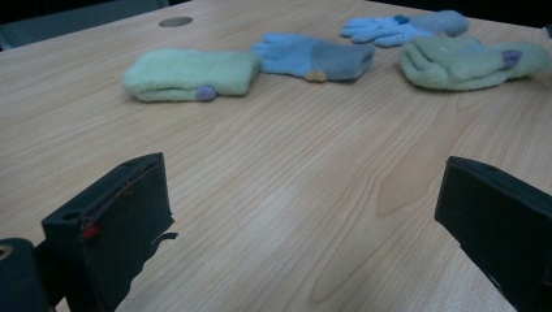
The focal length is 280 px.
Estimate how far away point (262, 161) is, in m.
0.18
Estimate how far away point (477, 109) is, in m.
0.22
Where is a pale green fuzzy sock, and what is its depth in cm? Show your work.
Position in the image: (175, 74)
Opposite edges: (124, 74), (255, 74)
Size in pixels = 255 − 124 = 131 px
True size ≈ 11.1 cm
Distance from the camera = focal length × true size / size in pixels = 280 × 11.1 / 131 = 23.7 cm
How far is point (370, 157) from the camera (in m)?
0.18
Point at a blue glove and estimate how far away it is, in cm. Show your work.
Position in the image: (297, 55)
Opposite edges: (251, 50), (368, 67)
Size in pixels = √((368 − 251)² + (67 − 50)²) = 118 px
True size ≈ 12.6 cm
Distance from the camera = focal length × true size / size in pixels = 280 × 12.6 / 118 = 29.9 cm
